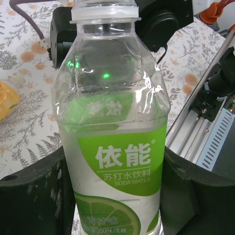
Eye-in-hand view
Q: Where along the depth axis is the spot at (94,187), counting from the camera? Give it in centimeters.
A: 9.6 cm
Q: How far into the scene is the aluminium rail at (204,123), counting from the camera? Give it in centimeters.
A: 49.0 cm
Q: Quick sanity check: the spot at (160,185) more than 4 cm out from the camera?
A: yes
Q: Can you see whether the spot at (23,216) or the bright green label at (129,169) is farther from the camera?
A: the bright green label at (129,169)
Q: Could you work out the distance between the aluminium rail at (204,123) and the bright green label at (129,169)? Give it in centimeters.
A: 45.3 cm
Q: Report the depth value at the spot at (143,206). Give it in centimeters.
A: 10.4 cm
